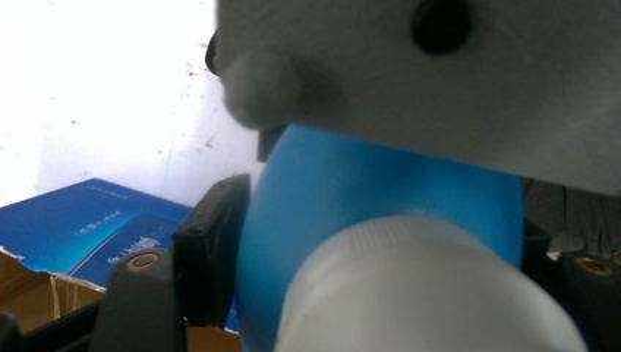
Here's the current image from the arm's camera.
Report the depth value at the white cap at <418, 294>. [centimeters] 5
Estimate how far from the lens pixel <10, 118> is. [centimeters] 36
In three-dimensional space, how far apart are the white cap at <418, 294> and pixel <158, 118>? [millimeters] 361
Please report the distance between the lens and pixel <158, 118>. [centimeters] 35
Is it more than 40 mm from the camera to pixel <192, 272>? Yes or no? yes
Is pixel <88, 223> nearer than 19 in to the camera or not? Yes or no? yes
